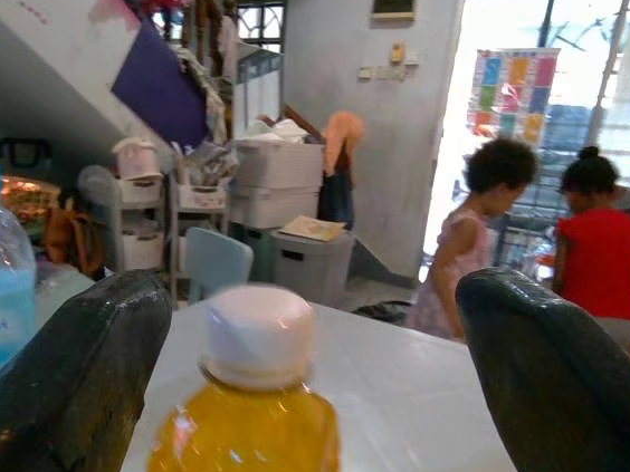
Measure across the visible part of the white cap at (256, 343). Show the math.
True span ≈ 2.6 cm
Edges: (256, 285), (256, 389)
Span in pixels = 389 - 285 = 104 px
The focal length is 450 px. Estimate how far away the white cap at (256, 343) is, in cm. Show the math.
Depth = focal length × true span / span in pixels = 450 × 2.6 / 104 = 11.2 cm
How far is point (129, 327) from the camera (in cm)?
7.5
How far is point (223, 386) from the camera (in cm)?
11.5
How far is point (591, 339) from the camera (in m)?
0.065
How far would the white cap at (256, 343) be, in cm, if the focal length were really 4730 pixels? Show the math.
Depth = focal length × true span / span in pixels = 4730 × 2.6 / 104 = 118.2 cm
